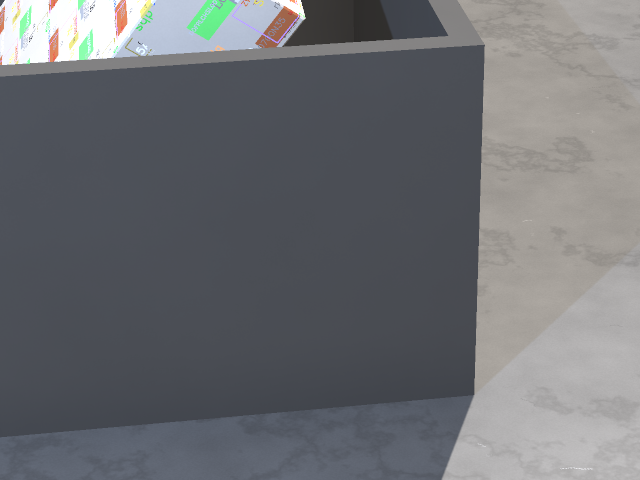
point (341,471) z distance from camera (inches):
26.5
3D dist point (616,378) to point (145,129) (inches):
9.9
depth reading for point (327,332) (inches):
27.5
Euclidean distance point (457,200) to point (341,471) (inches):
4.9
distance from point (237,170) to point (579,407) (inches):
7.6
